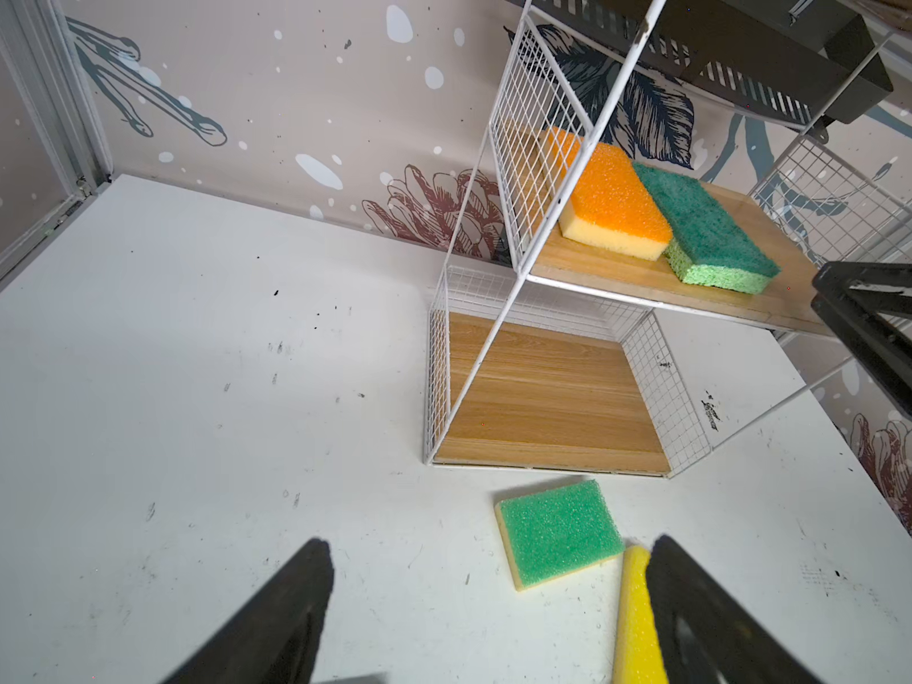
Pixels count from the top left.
Comparing the bottom board located at x=552, y=409 with the lighter green sponge located at x=559, y=533, which one lies farther from the fingertips of the gripper?

bottom board

Move the yellow sponge located at x=639, y=661, not the camera: which way, horizontally, gets it centred in the image?

left

Moving the lighter green sponge located at x=559, y=533 toward the yellow sponge located at x=639, y=661: up or down, as seen in the picture?

down

